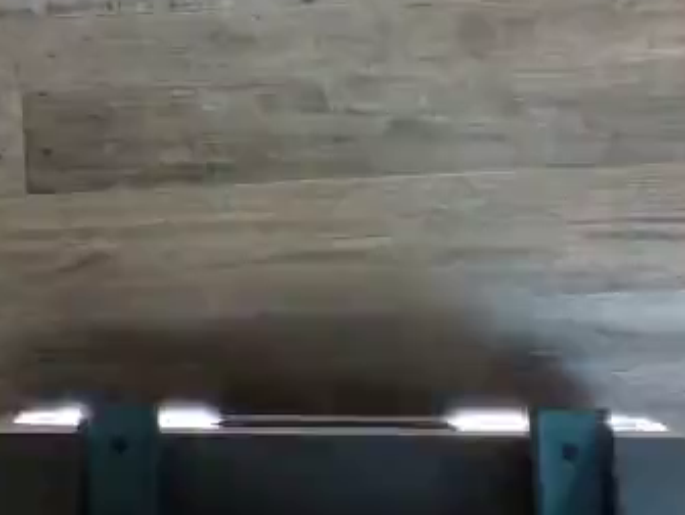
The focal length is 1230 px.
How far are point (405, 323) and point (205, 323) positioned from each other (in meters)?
0.160

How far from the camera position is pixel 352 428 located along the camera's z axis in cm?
67.4

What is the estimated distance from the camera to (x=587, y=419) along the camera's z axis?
647mm

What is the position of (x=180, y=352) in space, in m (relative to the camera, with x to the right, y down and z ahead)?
(-0.129, 0.076, 0.981)

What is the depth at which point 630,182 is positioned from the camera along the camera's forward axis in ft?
3.278

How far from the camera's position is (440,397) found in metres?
0.988

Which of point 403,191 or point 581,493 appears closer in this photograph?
point 581,493

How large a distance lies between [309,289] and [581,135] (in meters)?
0.248

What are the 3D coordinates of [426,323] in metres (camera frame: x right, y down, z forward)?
(0.067, 0.053, 0.989)

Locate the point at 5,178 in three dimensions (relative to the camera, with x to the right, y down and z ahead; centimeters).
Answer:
(-27.2, -6.3, 97.7)

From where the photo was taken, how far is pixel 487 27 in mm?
996

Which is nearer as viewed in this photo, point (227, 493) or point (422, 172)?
point (227, 493)

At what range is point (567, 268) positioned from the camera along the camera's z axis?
995mm

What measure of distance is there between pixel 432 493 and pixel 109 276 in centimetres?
40.9

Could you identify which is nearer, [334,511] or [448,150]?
[334,511]

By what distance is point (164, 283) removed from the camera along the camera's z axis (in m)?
0.981

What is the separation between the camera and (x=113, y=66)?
0.981m

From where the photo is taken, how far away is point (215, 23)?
0.985 metres

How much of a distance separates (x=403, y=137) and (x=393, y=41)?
7.7 cm

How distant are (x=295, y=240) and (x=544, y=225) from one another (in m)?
0.199

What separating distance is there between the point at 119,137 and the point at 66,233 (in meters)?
0.089
